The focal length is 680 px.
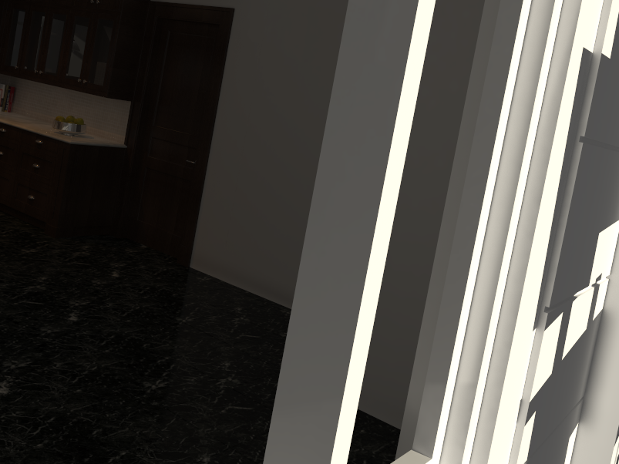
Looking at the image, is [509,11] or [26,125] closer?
[509,11]

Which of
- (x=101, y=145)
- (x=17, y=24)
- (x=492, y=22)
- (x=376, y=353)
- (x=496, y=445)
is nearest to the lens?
(x=492, y=22)

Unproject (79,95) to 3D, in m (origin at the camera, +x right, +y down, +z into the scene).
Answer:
(-2.43, -1.44, 7.18)

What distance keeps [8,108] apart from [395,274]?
5945 millimetres

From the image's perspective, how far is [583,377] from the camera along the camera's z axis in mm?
2870

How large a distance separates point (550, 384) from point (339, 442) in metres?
1.28

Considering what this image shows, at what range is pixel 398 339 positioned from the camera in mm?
3761

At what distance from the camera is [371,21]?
124cm

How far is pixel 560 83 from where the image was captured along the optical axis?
1818mm

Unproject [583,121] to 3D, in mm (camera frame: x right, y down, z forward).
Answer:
(831, -332, 2004)

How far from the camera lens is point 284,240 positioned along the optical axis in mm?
5562

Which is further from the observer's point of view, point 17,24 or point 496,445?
point 17,24

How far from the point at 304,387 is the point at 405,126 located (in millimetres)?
542

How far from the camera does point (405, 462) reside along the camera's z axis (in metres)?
1.92

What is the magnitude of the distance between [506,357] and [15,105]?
738 cm

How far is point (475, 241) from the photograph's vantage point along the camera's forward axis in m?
1.85

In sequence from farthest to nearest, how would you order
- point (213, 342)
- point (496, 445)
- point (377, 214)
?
1. point (213, 342)
2. point (496, 445)
3. point (377, 214)

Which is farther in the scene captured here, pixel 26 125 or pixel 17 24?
pixel 17 24

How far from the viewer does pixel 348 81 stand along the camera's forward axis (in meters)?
1.28

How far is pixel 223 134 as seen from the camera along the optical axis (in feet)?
19.5

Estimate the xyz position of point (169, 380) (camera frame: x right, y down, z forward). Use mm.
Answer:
(-763, 801, 3880)

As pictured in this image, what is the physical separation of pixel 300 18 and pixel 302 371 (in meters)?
4.48

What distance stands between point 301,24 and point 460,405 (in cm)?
406
